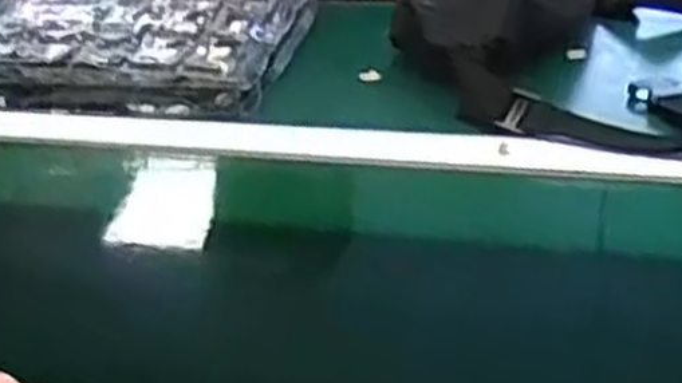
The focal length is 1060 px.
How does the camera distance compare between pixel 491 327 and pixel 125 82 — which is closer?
pixel 125 82

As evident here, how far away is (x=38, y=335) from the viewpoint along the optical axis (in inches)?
69.55

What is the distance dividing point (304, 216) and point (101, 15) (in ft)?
1.417

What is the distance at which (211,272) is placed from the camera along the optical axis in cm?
125.5

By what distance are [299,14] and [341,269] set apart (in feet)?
1.371

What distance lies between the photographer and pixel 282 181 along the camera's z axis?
4.153 ft

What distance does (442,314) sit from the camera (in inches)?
52.38

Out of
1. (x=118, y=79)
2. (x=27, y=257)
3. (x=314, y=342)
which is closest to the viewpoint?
(x=118, y=79)

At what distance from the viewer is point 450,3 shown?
84.6 cm

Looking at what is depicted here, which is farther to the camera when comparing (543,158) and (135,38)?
(135,38)

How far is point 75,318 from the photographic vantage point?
182.7cm

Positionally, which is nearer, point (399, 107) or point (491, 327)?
point (399, 107)

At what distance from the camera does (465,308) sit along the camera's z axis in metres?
1.344

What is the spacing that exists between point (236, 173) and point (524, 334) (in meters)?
0.419

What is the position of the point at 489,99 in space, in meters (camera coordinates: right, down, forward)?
(0.109, -0.067, 0.791)

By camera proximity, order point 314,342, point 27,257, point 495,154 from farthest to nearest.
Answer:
point 27,257
point 314,342
point 495,154

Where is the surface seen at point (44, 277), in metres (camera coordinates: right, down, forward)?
(-0.497, 0.145, 1.748)

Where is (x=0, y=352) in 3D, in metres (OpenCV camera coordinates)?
(-0.557, 0.264, 1.694)

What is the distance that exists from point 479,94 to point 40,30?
377 millimetres

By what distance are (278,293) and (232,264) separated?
0.071m

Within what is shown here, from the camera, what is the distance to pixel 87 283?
5.992 ft

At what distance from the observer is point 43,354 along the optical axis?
178.3 centimetres

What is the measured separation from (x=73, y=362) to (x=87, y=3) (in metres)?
1.040
